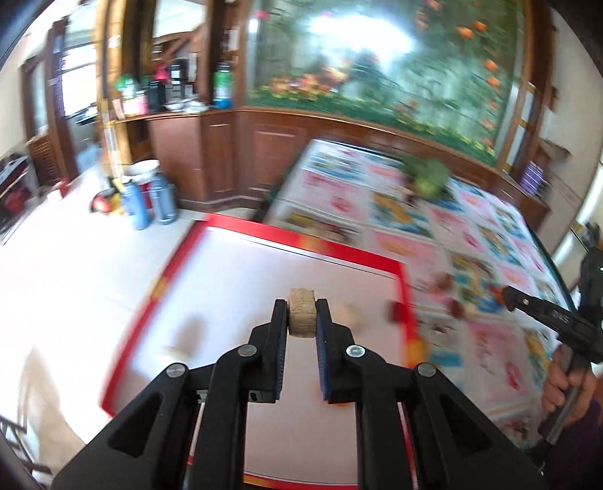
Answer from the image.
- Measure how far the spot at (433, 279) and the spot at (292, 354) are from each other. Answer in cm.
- 23.7 cm
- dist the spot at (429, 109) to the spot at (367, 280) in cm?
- 137.0 cm
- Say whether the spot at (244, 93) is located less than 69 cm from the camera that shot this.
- no
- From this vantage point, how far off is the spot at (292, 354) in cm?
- 19.8 cm
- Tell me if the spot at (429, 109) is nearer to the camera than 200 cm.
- yes
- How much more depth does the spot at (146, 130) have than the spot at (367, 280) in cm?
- 118.3 cm
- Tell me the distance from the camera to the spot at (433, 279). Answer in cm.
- 30.5 cm
